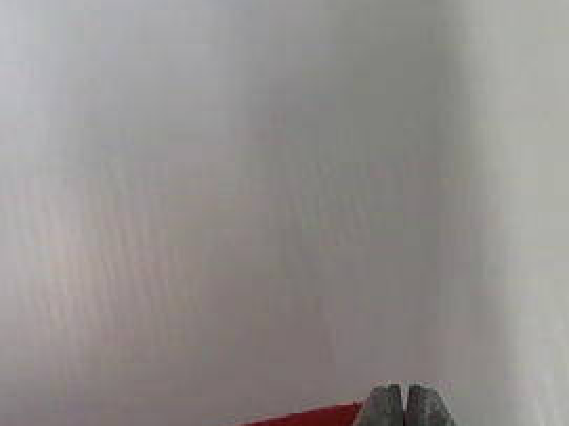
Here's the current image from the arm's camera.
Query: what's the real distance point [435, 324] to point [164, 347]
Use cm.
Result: approx. 8cm
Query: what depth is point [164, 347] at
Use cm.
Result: approx. 25cm
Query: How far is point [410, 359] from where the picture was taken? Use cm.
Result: approx. 22cm
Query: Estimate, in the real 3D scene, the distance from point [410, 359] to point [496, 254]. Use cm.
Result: approx. 4cm
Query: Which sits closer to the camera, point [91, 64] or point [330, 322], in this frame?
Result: point [330, 322]
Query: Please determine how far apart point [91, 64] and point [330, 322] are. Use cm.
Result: approx. 11cm
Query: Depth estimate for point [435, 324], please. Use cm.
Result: approx. 22cm
